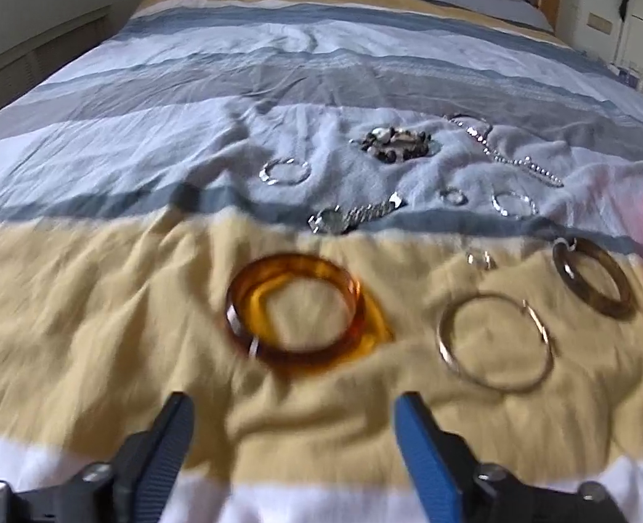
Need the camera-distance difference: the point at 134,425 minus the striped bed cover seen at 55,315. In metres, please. Looks like -0.040 metres.
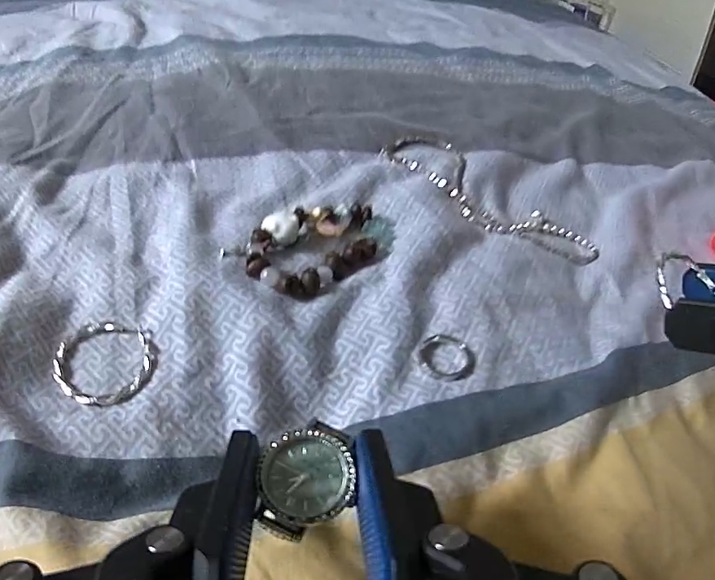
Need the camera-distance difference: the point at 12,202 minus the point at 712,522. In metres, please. Looks like 0.060 metres.
